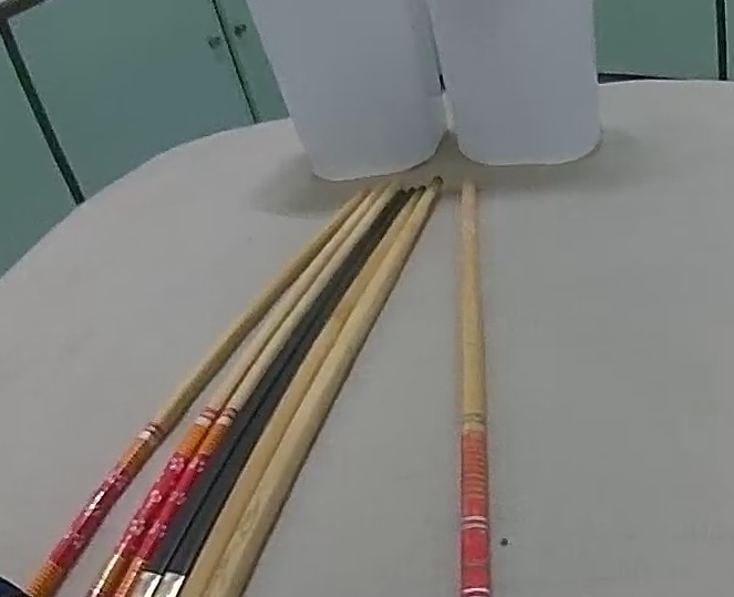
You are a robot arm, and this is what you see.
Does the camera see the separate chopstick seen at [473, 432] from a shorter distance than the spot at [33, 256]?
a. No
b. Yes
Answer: b.
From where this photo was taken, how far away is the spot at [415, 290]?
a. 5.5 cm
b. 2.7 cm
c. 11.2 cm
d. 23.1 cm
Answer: d.
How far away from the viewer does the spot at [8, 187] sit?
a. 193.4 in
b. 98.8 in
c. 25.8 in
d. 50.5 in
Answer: d.
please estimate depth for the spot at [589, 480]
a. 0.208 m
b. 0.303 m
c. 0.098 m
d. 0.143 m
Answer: d.
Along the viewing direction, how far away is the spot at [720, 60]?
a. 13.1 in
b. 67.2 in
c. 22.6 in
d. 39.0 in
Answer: b.
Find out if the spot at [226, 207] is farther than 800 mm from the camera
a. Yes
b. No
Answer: b.
